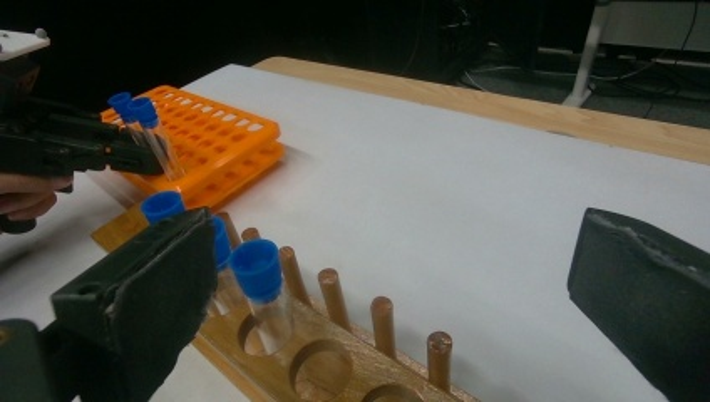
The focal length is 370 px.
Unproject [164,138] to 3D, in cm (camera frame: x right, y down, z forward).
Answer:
(-15.2, -5.0, 29.0)

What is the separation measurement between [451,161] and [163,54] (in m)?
1.119

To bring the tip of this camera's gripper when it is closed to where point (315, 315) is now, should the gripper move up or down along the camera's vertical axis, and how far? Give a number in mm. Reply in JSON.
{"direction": "down", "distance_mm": 41}

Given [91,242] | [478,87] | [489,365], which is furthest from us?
[478,87]

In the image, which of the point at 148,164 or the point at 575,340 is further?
the point at 148,164

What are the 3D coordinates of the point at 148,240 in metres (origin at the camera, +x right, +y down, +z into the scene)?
(-0.039, 0.008, 0.069)

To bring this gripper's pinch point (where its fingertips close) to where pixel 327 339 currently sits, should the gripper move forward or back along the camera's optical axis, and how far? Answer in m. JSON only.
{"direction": "forward", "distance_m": 0.028}

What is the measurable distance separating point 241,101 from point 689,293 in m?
0.539

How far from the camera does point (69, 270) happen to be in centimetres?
31.2

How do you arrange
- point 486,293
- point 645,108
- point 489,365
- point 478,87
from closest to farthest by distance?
1. point 489,365
2. point 486,293
3. point 645,108
4. point 478,87

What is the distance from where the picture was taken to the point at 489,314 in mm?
229

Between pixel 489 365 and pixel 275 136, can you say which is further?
pixel 275 136

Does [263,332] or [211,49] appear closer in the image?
[263,332]

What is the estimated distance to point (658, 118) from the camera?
1.406 m

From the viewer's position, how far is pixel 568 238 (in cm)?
26.3

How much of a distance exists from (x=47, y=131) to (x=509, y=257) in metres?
0.368

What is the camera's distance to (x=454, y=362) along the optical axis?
210 millimetres

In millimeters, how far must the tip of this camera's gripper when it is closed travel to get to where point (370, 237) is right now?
181

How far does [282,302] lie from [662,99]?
76.04 inches

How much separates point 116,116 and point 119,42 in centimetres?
75.9

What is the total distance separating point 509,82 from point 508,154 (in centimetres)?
165.9

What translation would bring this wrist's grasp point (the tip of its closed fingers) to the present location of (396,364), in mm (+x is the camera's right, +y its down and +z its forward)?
(6, 52, 17)

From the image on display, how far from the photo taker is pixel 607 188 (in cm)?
29.5

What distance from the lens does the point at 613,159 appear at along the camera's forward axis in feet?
1.052

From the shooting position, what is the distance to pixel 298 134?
0.430 meters

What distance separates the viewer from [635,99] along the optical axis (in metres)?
1.520

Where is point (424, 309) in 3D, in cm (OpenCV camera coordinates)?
(4.6, 7.1, 23.8)
